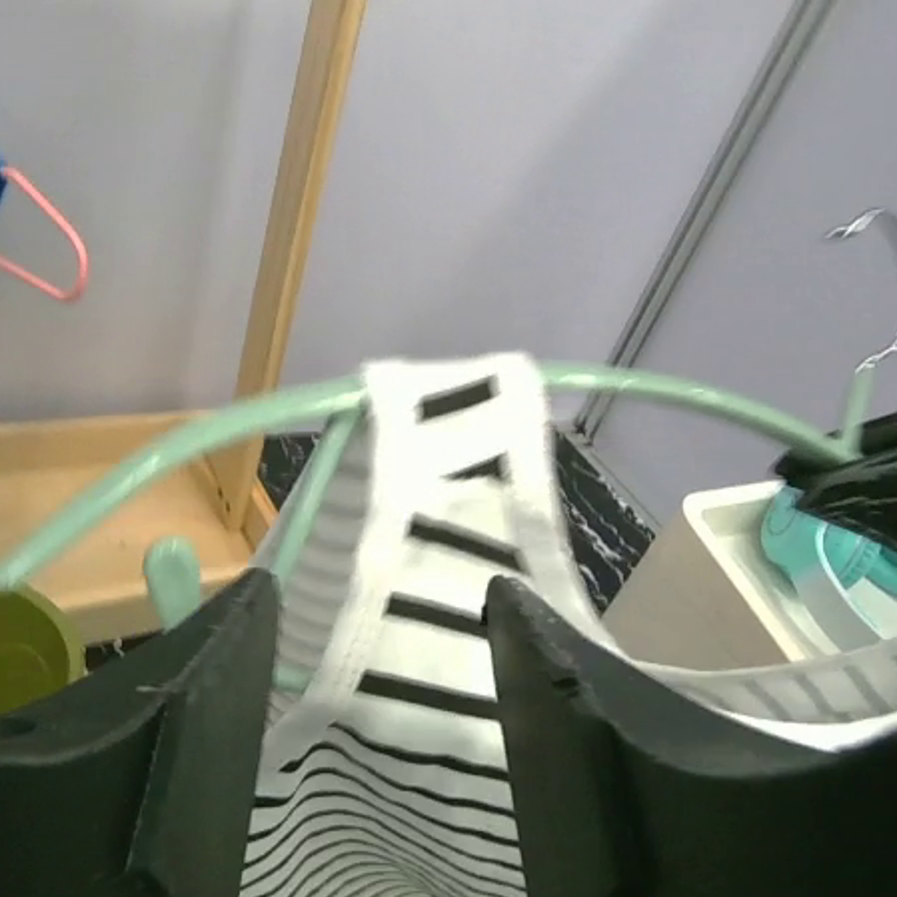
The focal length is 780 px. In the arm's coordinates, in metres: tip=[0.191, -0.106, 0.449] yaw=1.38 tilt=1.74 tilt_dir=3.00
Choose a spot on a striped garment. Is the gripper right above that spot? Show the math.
Striped garment: at (376, 738)
Where the gripper would land: (348, 672)
Error right in the picture ≈ 0.013 m
Error up in the picture ≈ 0.001 m
Picture right, in the arm's axes = (cos(yaw), sin(yaw)) = (cos(1.38), sin(1.38)) = (0.190, 0.982)
Picture up, in the arm's axes = (-sin(yaw), cos(yaw)) = (-0.982, 0.190)
Move = error right × picture right + error up × picture up = 0.013 × (0.190, 0.982) + 0.001 × (-0.982, 0.190) = (0.001, 0.013) m
Goal = tip + move = (0.191, -0.106) + (0.001, 0.013) = (0.192, -0.093) m
Distance to move = √(0.001² + 0.013²) = 0.013 m
Lined up (within 0.02 m)? 0.013 < 0.02, so yes
